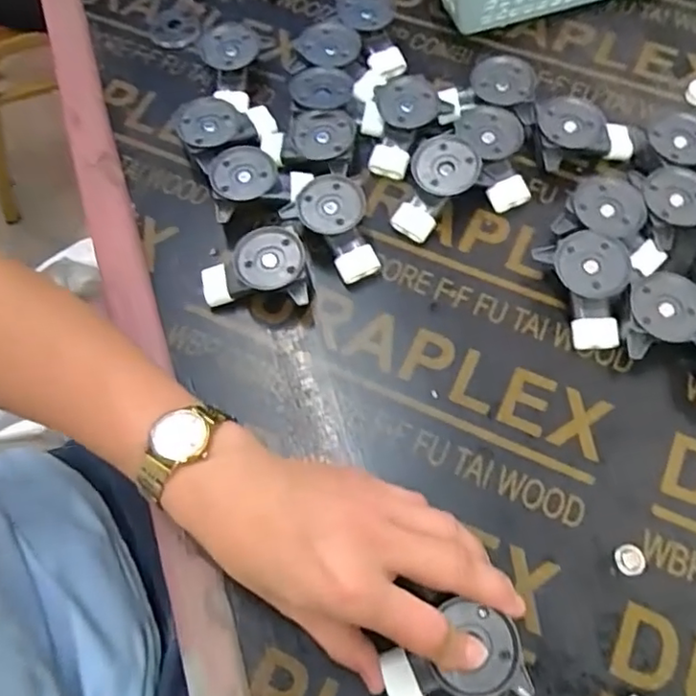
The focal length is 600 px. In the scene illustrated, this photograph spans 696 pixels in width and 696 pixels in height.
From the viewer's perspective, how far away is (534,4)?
1.477ft

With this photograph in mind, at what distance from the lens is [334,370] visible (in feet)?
1.198

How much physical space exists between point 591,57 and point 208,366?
0.366 metres

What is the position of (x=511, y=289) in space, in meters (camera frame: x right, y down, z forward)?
(0.105, -0.038, 0.384)

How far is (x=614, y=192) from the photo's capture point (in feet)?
1.228

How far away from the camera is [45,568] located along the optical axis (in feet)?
1.244

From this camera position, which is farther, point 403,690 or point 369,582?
point 403,690

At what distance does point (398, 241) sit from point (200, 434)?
0.619 ft

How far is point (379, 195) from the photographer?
417mm

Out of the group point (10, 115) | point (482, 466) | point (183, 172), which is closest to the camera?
point (482, 466)

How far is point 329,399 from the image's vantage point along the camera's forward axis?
357 millimetres

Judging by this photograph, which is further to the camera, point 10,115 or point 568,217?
point 10,115

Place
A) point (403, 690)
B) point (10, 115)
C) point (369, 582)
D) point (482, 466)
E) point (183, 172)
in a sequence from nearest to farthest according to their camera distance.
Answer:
point (369, 582) → point (403, 690) → point (482, 466) → point (183, 172) → point (10, 115)

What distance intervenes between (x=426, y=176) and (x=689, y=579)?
27.3cm

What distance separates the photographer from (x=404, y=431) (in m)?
0.347

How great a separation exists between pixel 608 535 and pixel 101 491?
1.266 ft

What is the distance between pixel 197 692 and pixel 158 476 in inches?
4.32

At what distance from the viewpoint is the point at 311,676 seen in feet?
0.987

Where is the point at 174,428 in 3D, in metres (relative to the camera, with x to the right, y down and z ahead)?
(-0.084, 0.039, 0.289)

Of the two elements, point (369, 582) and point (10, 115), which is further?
point (10, 115)

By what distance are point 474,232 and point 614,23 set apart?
0.230 metres

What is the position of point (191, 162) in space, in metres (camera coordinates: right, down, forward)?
(-0.112, -0.133, 0.429)

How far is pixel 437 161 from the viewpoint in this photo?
1.272 feet
